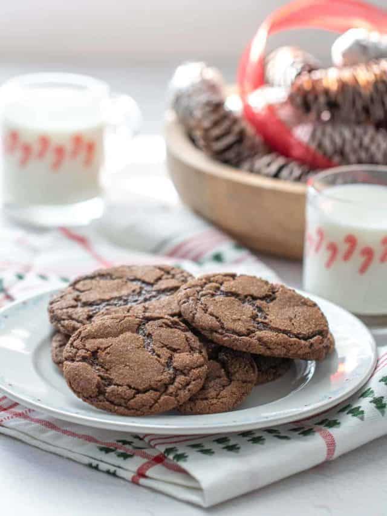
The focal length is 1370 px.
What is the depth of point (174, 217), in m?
0.990
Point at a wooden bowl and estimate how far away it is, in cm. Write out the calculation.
Pixel: (237, 197)
Opposite edges: (166, 147), (303, 242)
Size in the image = √((303 − 166)² + (242 − 147)²) = 167 px
Real size ≈ 11.4 cm
Depth = focal length × real size ÷ size in the image = 1370 × 11.4 ÷ 167 = 93.5 cm
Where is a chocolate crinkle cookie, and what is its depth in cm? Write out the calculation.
Pixel: (255, 316)
Opposite edges: (179, 293), (328, 340)
Size in the image = √((328 − 179)² + (340 − 293)²) = 156 px
Real size ≈ 8.4 cm
Depth = focal length × real size ÷ size in the image = 1370 × 8.4 ÷ 156 = 73.8 cm
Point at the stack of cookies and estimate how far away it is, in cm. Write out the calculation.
Pixel: (179, 338)
Opposite edges: (53, 340), (329, 333)
Size in the image = √((329 − 53)² + (340 − 333)²) = 276 px
Real size ≈ 14.6 cm
Depth = focal length × real size ÷ size in the image = 1370 × 14.6 ÷ 276 = 72.5 cm
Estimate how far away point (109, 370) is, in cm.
70.7
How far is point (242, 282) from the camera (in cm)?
76.2
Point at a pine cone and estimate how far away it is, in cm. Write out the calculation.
Pixel: (213, 120)
Opposite edges: (178, 69), (243, 158)
Size in the image = √((243 − 178)² + (158 − 69)²) = 110 px
Real size ≈ 7.7 cm
Depth = focal length × real size ÷ size in the image = 1370 × 7.7 ÷ 110 = 95.9 cm
